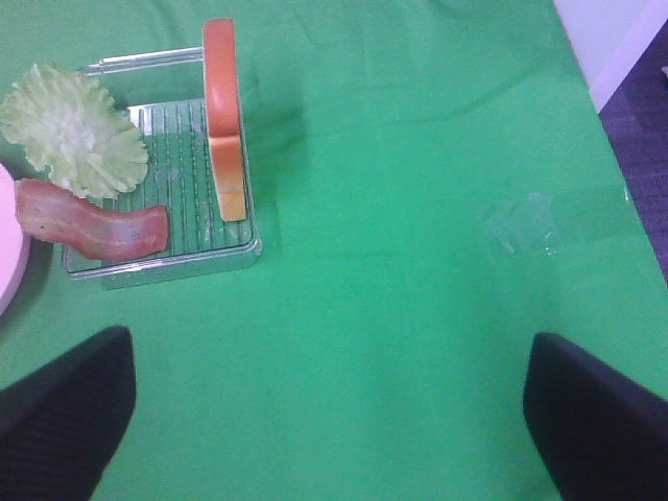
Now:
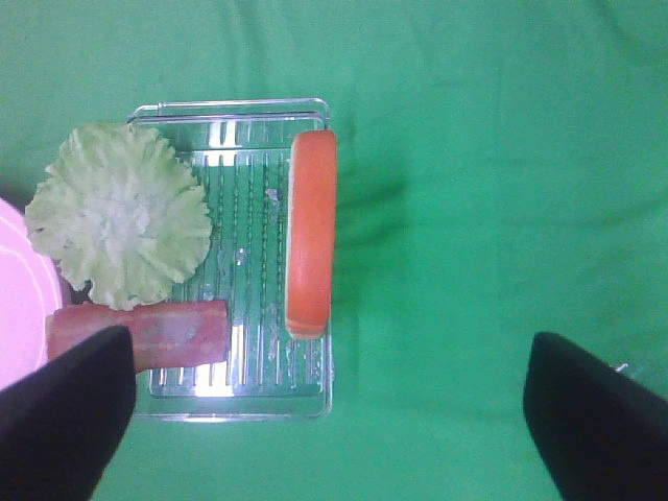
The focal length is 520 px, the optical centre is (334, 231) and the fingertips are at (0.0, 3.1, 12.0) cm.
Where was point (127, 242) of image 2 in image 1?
[78, 150]
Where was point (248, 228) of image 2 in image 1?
[179, 154]
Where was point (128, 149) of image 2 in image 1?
[77, 88]
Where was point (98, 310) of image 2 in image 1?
[57, 190]
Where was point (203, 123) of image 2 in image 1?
[136, 73]
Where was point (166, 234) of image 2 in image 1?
[110, 155]
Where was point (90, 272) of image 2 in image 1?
[49, 160]
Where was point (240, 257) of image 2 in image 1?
[174, 175]
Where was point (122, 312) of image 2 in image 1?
[77, 199]
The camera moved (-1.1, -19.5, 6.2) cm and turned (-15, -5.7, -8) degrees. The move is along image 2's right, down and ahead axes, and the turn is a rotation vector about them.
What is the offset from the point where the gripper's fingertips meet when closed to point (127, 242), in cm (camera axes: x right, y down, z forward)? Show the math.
Match in image 1: (78, 150)
Lens distortion: small
Without the rotation = (78, 150) rotated by (15, 5.7, 8) degrees = (144, -26)
Disparity in y = -26 - 242 = -268 px
Pixels from centre = -26 - 231 = -257 px
Depth = (focal length · move down - pixels from centre · move ahead) / disparity = (520 · (-19.5) - (-257) · 6.2) / (-268) = (-10140 - (-1593.4)) / (-268) = -8546.6 / (-268) = 31.9 cm
Right of the camera ≈ -12.5 cm
Down from the camera ≈ 0.7 cm
From the fingertips = (right, down, depth) - fingertips = (-12.5, 0.7, 31.9) - (0.0, 3.1, 12.0) = (-12.5, -2.4, 19.9) cm
Would the fingertips close on that exact spot? no
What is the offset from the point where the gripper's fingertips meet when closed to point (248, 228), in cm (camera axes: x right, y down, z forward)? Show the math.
Match in image 1: (179, 154)
Lens distortion: small
Without the rotation = (179, 154) rotated by (15, 5.7, 8) degrees = (246, -9)
Disparity in y = -9 - 228 = -237 px
Pixels from centre = -9 - 231 = -240 px
Depth = (focal length · move down - pixels from centre · move ahead) / disparity = (520 · (-19.5) - (-240) · 6.2) / (-237) = (-10140 - (-1488)) / (-237) = -8652 / (-237) = 36.5 cm
Right of the camera = (x - centre x) · depth / focal length = (248 - 334) · 36.5 / 520 = -6.0 cm
Down from the camera = (y - centre y) · depth / focal length = (228 - 231) · 36.5 / 520 = -0.2 cm
From the fingertips = (right, down, depth) - fingertips = (-6.0, -0.2, 36.5) - (0.0, 3.1, 12.0) = (-6.0, -3.3, 24.5) cm
Would the fingertips close on that exact spot? no
